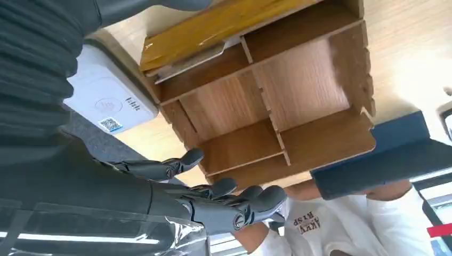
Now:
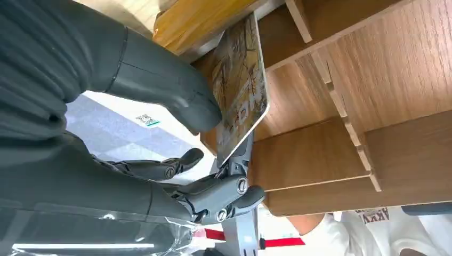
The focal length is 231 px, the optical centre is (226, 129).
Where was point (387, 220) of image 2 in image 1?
[319, 228]
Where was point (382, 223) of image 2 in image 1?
[315, 231]
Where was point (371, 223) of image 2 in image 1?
[306, 233]
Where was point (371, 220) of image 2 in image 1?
[306, 229]
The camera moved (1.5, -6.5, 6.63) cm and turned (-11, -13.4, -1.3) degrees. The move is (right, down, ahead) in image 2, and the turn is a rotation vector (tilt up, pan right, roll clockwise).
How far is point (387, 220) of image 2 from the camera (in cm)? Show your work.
Same point in image 1: (319, 228)
Lens distortion: small
With the camera's turn undone = (319, 228) rotated by (11, 13.4, 1.3) degrees = (379, 191)
Shift in y = 191 − 220 = -29 px
Pixels from centre = 191 − 129 = 62 px
Depth = (focal length × move down − pixels from centre × move ahead) / shift = (231 × (-6.5) − 62 × 6.63) / (-29) = (-1501.5 − 411.06) / (-29) = -1912.56 / (-29) = 66.0 cm
